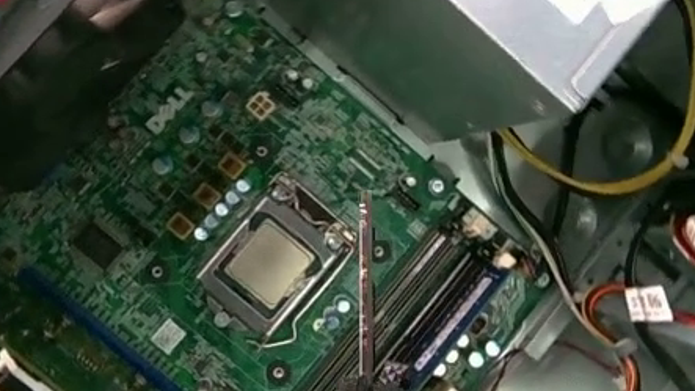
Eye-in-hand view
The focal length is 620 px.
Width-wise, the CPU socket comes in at 67 mm.
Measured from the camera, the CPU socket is 295 mm away.
